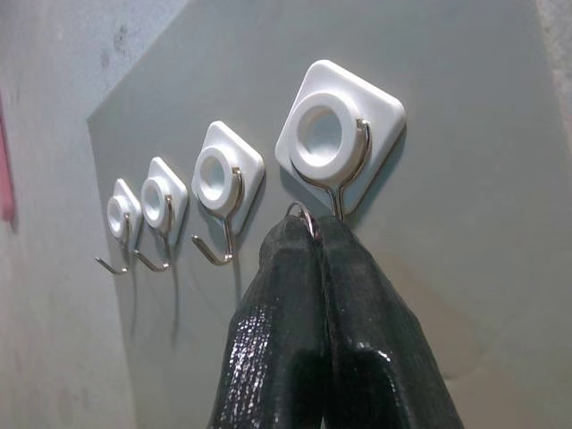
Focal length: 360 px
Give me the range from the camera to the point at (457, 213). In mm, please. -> 95 mm.
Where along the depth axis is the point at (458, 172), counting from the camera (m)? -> 0.094 m.
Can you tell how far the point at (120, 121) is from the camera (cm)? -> 24.1 cm.
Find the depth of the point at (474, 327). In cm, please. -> 9.5 cm.
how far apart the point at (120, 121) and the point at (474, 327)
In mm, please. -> 235 mm.
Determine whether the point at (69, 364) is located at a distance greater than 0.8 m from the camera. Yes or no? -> No.
